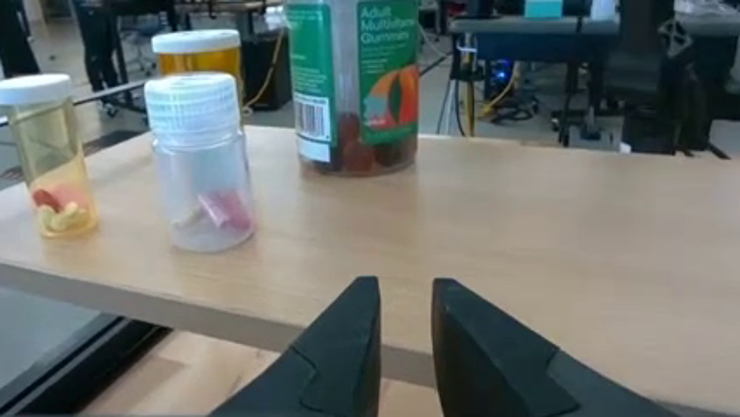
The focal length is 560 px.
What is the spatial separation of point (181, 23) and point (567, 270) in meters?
4.03

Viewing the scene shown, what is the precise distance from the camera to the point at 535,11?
97.5 cm

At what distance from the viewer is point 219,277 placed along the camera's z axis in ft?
0.62

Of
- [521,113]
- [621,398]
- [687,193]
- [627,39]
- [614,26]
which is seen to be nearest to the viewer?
[621,398]

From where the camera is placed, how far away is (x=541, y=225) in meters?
0.22

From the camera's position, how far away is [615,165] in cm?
28.0

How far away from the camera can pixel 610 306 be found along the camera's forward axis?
0.17 meters

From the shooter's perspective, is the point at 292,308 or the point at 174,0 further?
the point at 174,0

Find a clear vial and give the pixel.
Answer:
(202, 164)

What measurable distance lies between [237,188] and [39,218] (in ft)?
0.29

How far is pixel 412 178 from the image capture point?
273 millimetres

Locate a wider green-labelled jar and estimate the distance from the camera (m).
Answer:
(351, 65), 0.254 m

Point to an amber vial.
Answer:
(46, 155)

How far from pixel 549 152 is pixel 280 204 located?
150 mm

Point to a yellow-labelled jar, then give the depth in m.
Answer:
(198, 58), 0.280 m

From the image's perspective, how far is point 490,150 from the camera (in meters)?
0.31

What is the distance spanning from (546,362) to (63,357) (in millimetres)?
363

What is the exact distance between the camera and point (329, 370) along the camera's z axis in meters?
0.07

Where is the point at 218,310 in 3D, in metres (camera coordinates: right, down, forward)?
(-0.047, 0.031, 0.173)

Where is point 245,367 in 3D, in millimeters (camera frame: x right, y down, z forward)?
(-82, 104, 368)

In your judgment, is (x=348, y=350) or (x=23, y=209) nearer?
(x=348, y=350)
